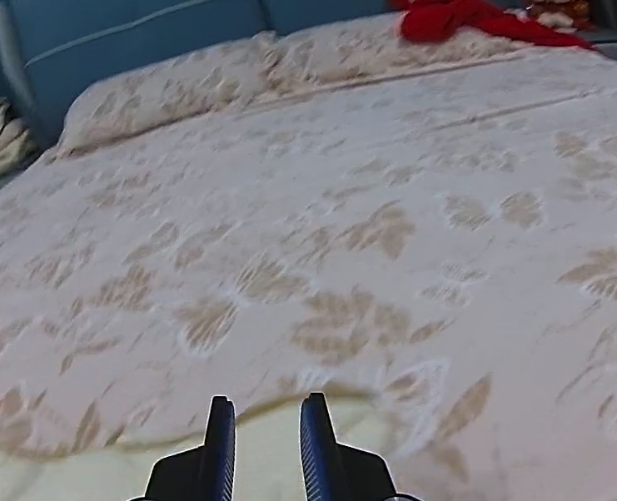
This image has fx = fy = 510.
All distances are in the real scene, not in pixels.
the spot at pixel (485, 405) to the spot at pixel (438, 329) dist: 0.089 m
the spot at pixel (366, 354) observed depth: 0.376 m
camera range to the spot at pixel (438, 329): 0.384 m
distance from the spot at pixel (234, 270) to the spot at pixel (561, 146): 0.500 m
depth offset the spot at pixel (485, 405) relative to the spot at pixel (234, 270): -0.236 m
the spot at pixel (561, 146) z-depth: 0.678 m
